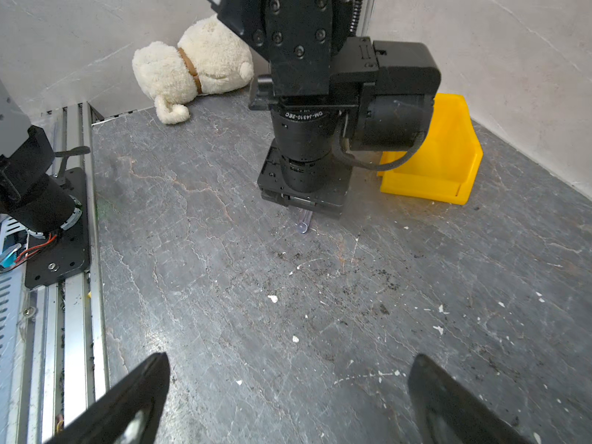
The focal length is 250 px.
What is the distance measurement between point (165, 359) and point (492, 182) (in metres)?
0.510

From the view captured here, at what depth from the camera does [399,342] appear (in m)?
0.285

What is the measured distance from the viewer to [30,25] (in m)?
0.423

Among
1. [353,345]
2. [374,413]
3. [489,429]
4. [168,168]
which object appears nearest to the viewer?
[489,429]

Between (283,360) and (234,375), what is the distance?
54 millimetres

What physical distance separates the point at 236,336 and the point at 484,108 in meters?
0.613

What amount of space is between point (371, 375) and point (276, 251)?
176mm

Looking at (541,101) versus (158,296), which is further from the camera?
(541,101)

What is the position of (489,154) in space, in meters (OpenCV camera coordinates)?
(0.350, -0.115, 0.455)

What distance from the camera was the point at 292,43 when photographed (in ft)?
0.455

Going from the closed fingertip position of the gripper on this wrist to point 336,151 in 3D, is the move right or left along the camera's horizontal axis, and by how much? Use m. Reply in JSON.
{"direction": "right", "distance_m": 0.036}

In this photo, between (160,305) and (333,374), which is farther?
(160,305)

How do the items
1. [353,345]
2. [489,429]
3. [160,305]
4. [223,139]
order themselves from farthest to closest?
1. [223,139]
2. [160,305]
3. [353,345]
4. [489,429]

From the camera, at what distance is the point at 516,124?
0.477 meters

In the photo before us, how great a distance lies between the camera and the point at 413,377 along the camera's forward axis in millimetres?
94

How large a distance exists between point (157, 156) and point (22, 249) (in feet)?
0.729

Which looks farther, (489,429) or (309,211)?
(309,211)

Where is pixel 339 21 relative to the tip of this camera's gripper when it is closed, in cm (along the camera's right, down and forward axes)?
(2.8, -15.7, 4.7)

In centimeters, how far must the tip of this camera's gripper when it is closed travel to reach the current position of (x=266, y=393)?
20.1

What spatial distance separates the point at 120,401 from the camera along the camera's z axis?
6.6 cm

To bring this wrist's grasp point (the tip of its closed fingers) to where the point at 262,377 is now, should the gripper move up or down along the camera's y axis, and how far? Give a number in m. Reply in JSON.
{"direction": "down", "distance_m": 0.105}

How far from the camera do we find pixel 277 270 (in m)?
0.330

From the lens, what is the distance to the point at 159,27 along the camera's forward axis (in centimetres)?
50.2

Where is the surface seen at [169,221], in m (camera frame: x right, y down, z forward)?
(-0.191, -0.001, 0.371)

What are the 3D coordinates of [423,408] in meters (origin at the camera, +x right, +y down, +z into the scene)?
(0.044, 0.060, 0.087)

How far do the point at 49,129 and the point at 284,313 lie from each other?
567 millimetres

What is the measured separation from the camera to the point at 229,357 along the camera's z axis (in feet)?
0.900
